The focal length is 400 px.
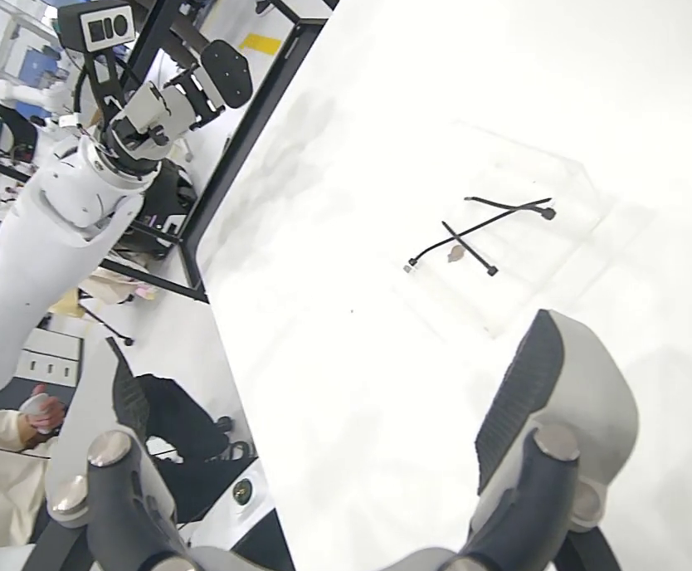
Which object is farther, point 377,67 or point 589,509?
point 377,67

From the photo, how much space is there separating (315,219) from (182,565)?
0.35 metres

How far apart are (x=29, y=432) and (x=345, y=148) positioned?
106.6 centimetres

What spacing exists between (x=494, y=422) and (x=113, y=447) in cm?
7.8

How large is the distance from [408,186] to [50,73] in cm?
420.3

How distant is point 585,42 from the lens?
23.6 centimetres

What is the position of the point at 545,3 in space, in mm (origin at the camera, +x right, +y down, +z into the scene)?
(141, -200, 266)

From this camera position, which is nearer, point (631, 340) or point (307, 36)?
point (631, 340)

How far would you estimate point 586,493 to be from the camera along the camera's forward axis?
73 mm

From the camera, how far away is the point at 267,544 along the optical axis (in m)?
0.68

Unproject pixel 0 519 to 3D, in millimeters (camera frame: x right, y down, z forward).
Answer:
(-738, 499, 802)

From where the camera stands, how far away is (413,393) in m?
0.26

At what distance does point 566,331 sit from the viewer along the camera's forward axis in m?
0.09

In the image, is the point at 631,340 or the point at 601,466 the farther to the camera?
the point at 631,340

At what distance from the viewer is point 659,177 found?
188 millimetres

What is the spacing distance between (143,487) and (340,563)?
0.778 ft

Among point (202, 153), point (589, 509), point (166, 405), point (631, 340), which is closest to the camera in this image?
point (589, 509)

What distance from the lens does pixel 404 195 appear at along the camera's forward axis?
12.36 inches

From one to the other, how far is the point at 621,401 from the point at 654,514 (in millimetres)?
128

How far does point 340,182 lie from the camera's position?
37.9cm

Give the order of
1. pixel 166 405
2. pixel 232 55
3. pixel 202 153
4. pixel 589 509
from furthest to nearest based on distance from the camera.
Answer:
pixel 202 153
pixel 166 405
pixel 232 55
pixel 589 509

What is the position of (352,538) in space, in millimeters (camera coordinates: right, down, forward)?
(4, 161, 256)

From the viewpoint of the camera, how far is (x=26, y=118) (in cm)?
176.9
